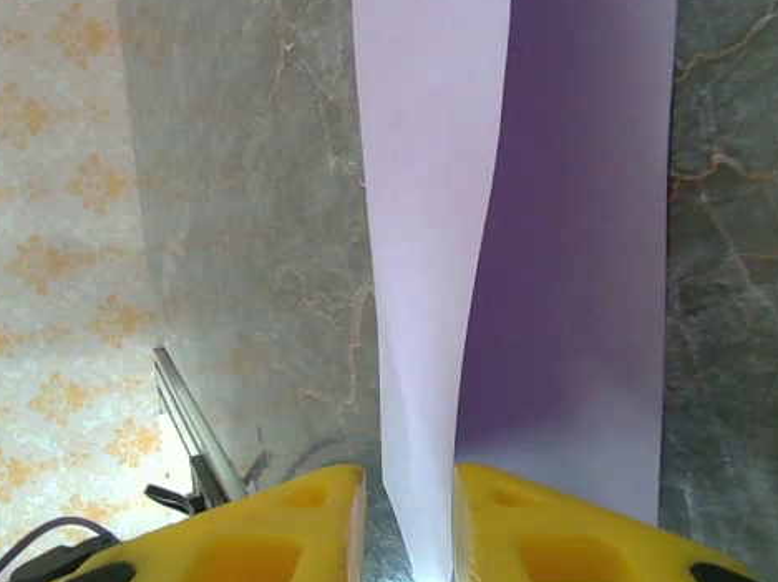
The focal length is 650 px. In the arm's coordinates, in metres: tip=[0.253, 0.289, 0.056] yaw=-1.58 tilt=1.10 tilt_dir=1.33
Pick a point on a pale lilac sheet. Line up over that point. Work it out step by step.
Pale lilac sheet: pixel (564, 339)
Where the gripper would land: (611, 429)
Error right in the image ≈ -0.012 m
Error up in the image ≈ 0.012 m
Image right, in the arm's axes = (cos(yaw), sin(yaw)) = (cos(-1.58), sin(-1.58)) = (-0.009, -1.000)
Image up, in the arm's axes = (-sin(yaw), cos(yaw)) = (1.000, -0.009)
Move = error right * image right + error up * image up = -0.012 * (-0.009, -1.000) + 0.012 * (1.000, -0.009) = (0.012, 0.012) m
Target = tip + move = (0.253, 0.289) + (0.012, 0.012) = (0.265, 0.301) m
Length of the move = sqrt(0.012^2 + 0.012^2) = 0.017 m
Lined up to begin with (within 0.02 m)? 0.017 < 0.02, so yes
